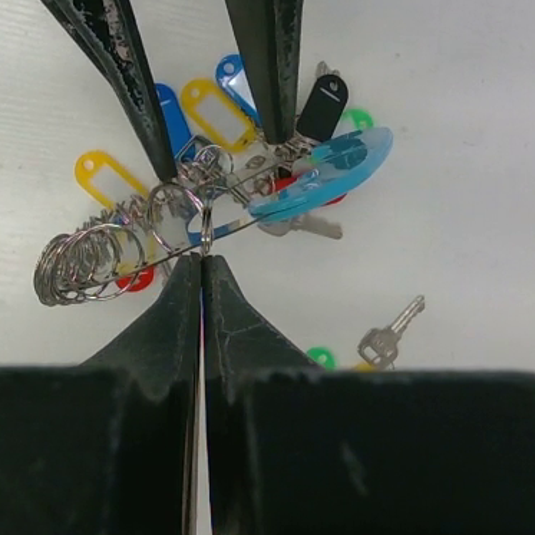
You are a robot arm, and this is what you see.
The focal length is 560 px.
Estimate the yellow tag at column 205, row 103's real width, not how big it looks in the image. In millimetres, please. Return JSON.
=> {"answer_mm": 22}
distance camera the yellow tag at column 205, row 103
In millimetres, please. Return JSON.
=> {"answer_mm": 310}
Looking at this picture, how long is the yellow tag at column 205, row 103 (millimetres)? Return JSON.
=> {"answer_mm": 48}
